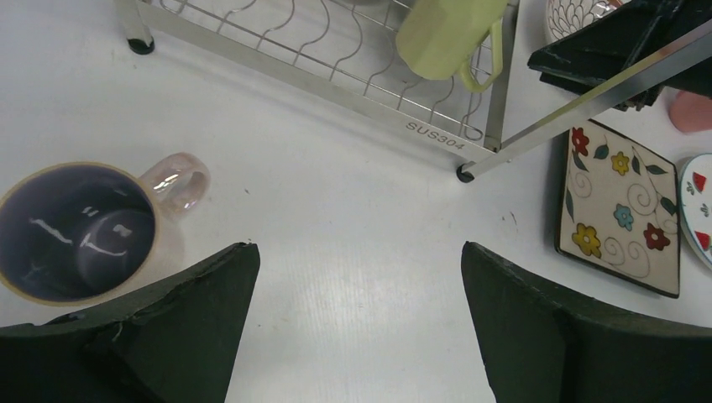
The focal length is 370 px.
Prompt: Distance, please: fingertips to the white mug at pixel (x=79, y=231). Measure in millimeters. Number only.
Response: 268

